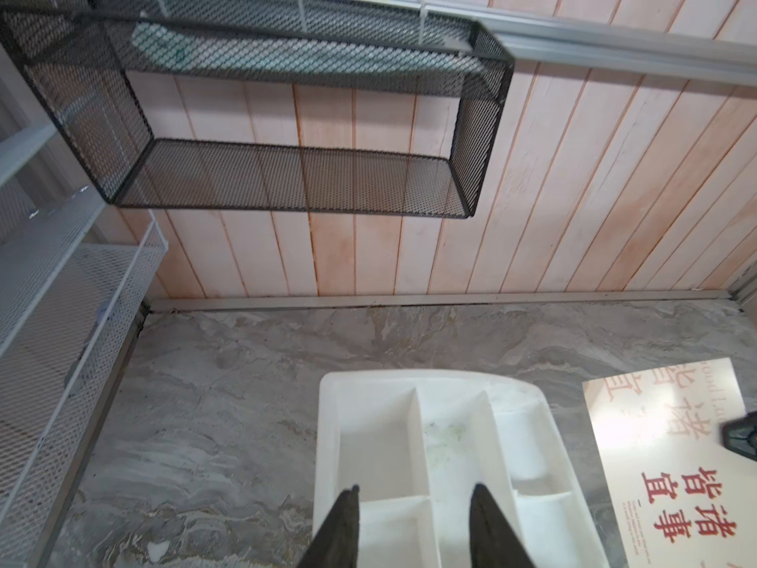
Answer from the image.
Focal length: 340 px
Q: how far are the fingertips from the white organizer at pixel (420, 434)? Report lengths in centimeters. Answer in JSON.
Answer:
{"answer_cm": 11.5}
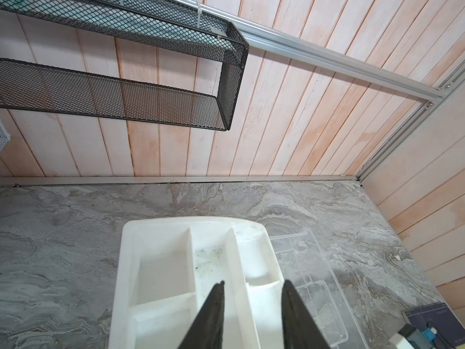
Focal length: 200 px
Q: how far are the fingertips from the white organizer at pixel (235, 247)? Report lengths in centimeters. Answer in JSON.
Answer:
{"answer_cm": 13.5}
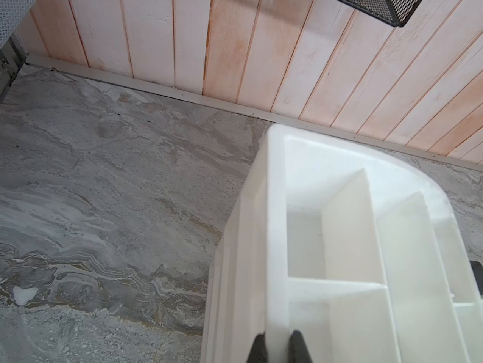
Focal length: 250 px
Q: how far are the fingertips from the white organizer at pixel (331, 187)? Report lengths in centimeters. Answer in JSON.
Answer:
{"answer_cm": 10.8}
